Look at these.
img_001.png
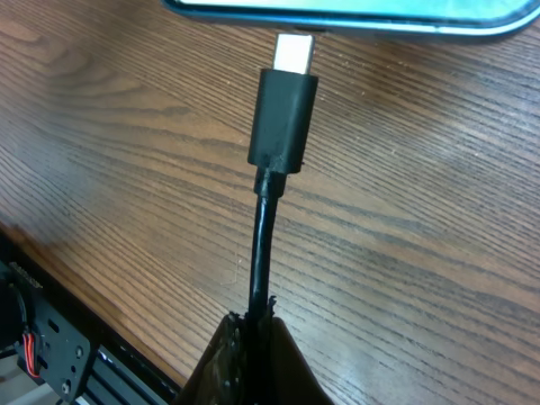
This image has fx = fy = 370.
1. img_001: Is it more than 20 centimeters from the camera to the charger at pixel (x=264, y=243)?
no
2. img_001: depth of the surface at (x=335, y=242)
23.3 centimeters
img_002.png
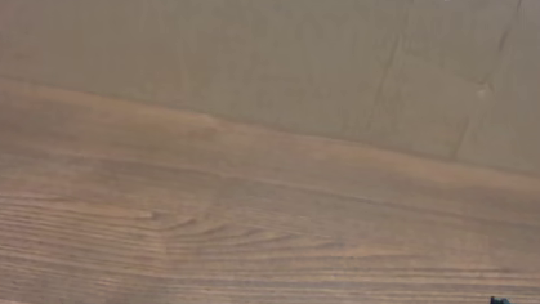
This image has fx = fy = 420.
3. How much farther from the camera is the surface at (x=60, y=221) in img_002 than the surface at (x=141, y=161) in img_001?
6.9 centimeters
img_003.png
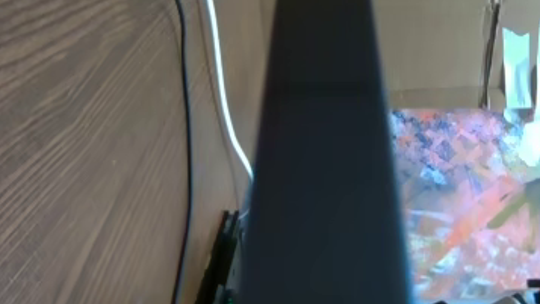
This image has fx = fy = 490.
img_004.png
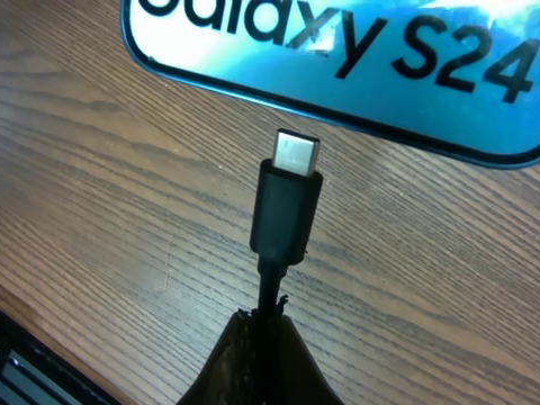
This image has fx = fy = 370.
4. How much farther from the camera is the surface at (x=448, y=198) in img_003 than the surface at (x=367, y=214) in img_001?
90.0 centimeters
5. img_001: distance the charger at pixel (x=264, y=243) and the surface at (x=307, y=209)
15.5 centimeters
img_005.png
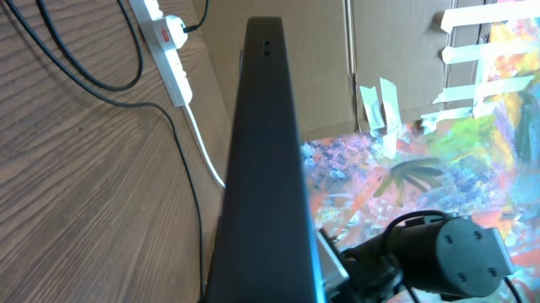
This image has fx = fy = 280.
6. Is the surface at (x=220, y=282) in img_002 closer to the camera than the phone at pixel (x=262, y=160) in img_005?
no
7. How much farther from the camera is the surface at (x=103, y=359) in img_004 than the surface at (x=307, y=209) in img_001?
4.7 centimeters
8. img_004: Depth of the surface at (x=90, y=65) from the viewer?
24.7 centimeters
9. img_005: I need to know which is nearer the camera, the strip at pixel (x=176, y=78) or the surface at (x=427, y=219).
the surface at (x=427, y=219)
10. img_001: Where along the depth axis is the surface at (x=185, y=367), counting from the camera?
29.1 centimeters
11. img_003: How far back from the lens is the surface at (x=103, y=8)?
34.0 centimeters
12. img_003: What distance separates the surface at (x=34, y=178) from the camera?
27.2 centimeters
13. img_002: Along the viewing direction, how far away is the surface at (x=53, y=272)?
31.1 centimeters
